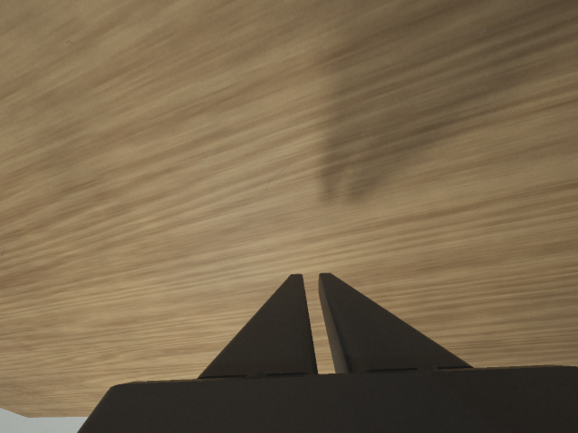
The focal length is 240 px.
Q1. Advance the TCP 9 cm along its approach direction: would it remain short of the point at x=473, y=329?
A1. No

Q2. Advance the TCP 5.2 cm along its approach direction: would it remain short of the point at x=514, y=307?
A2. No

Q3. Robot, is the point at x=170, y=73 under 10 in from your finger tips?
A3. Yes

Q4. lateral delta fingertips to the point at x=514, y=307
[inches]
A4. Something like 5.8 in to the right.

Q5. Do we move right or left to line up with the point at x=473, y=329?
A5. Right.

